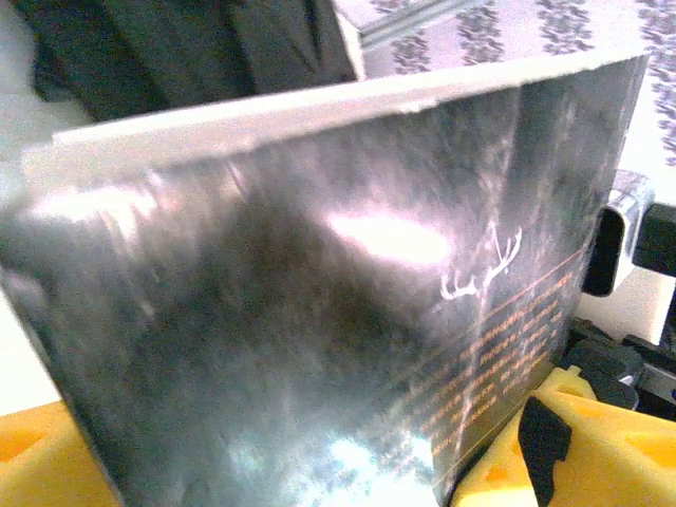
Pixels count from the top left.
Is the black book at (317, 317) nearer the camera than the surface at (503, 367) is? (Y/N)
Y
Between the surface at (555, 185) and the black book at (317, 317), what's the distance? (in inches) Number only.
2.7
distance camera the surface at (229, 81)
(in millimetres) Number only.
273
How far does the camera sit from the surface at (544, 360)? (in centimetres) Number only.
13.8
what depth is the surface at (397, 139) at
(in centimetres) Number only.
6.0
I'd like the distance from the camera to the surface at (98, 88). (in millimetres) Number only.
254
